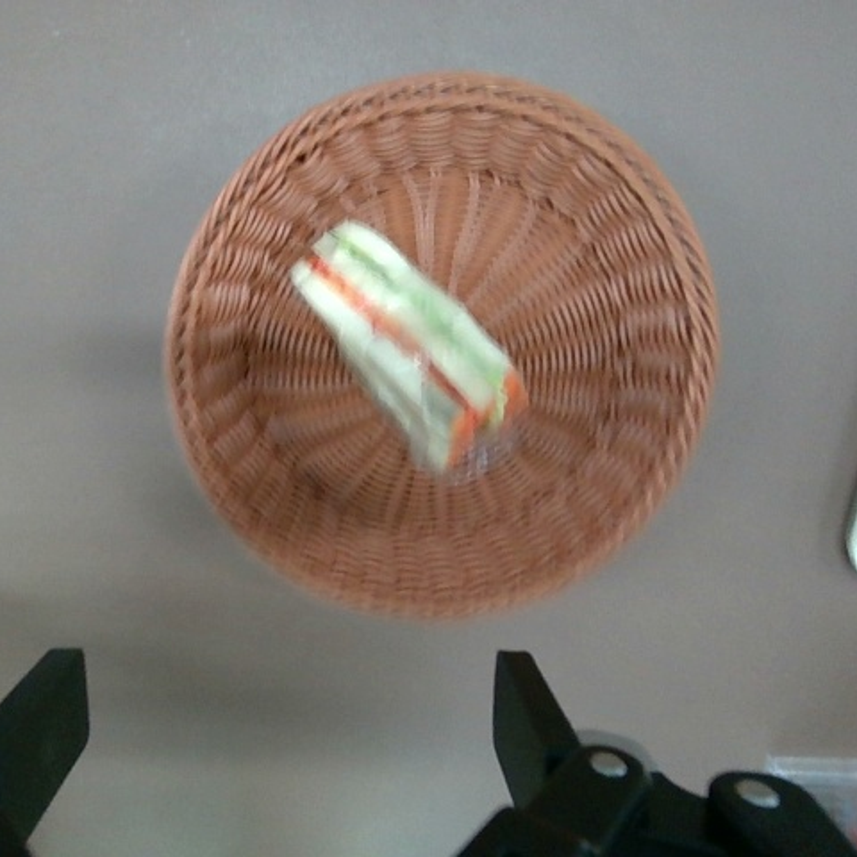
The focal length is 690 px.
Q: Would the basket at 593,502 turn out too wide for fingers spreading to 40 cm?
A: no
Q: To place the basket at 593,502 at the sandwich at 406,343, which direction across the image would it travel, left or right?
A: left
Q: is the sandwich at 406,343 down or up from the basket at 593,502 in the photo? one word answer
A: up
